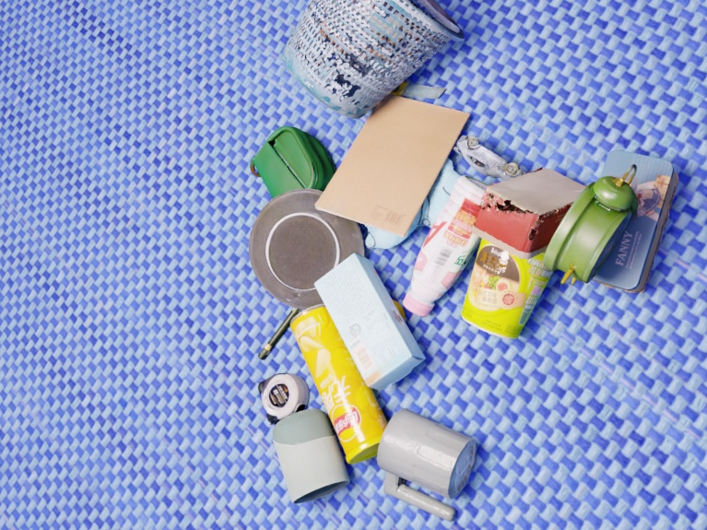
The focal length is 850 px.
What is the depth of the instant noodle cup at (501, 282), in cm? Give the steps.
Edge pixels: (517, 251), (493, 334)
Physical size ≈ 11.1 cm
Apparent size = √((517 − 493)² + (334 − 251)²) = 86 px
Distance from the camera = focal length × physical size / apparent size = 850 × 11.1 / 86 = 109.7 cm
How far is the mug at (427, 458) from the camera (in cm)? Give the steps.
Edge pixels: (378, 443), (468, 481)
Physical size ≈ 12.4 cm
Apparent size = √((468 − 378)² + (481 − 443)²) = 98 px
Distance from the camera = focal length × physical size / apparent size = 850 × 12.4 / 98 = 107.6 cm
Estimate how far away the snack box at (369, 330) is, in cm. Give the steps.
Edge pixels: (338, 264), (400, 380)
Physical size ≈ 17.8 cm
Apparent size = √((400 − 338)² + (380 − 264)²) = 132 px
Distance from the camera = focal length × physical size / apparent size = 850 × 17.8 / 132 = 114.6 cm
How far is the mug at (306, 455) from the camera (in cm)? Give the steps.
Edge pixels: (296, 412), (322, 496)
Physical size ≈ 12.1 cm
Apparent size = √((322 − 296)² + (496 − 412)²) = 88 px
Distance from the camera = focal length × physical size / apparent size = 850 × 12.1 / 88 = 116.9 cm
